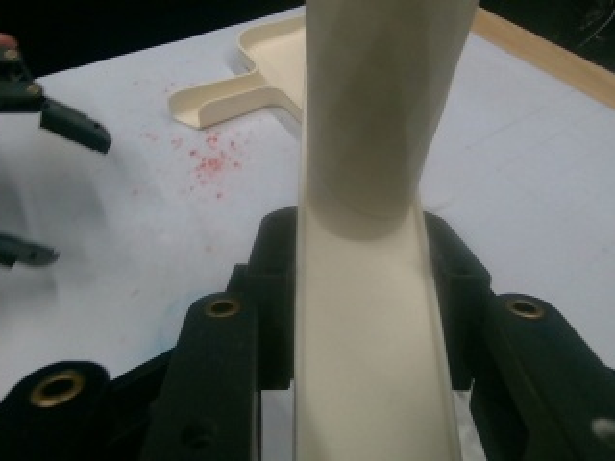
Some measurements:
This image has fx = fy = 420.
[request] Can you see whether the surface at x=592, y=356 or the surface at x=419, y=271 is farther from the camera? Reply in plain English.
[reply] I'd go with the surface at x=419, y=271.
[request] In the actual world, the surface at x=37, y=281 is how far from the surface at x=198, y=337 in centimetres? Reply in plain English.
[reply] About 23 centimetres, straight-line.
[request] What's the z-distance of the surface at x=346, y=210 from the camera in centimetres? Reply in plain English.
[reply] The surface at x=346, y=210 sits about 9 centimetres away.
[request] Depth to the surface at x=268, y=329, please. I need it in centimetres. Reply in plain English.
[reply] Maybe 8 centimetres.
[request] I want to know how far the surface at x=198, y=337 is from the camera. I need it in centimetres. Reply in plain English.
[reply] Maybe 7 centimetres.
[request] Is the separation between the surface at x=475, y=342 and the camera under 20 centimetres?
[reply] yes
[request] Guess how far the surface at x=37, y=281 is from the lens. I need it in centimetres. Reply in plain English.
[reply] 25 centimetres, roughly.
